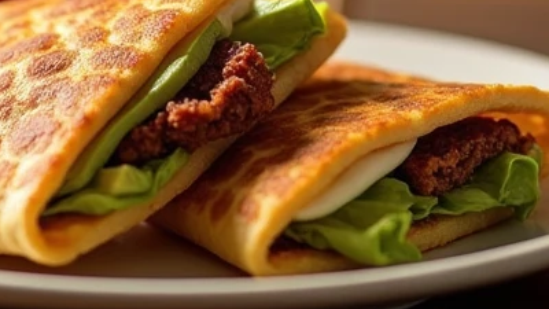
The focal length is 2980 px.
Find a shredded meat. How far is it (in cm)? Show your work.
Position in the image: (206, 105)
Endpoints: (118, 161), (265, 65)
Span in pixels = √((265 - 118)² + (161 - 65)²) = 176 px
Real span ≈ 3.0 cm
Distance from the camera = focal length · real span / span in pixels = 2980 · 3.0 / 176 = 50.8 cm
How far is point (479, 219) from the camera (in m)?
0.522
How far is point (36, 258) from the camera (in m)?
0.489
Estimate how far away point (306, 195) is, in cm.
49.6
